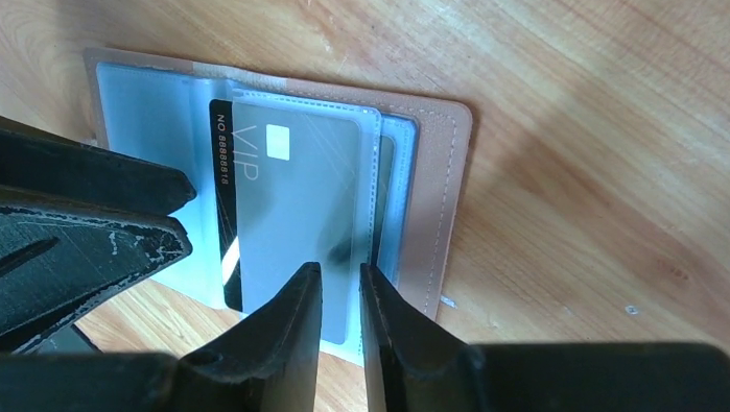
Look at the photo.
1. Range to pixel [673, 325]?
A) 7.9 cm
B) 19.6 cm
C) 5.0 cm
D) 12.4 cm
D)
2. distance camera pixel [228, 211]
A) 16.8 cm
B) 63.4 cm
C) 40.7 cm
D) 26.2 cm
A)
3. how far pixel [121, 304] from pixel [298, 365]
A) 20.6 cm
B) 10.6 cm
A)
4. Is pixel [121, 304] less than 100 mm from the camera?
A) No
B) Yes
A)
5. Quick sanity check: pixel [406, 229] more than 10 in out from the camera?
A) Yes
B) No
B)
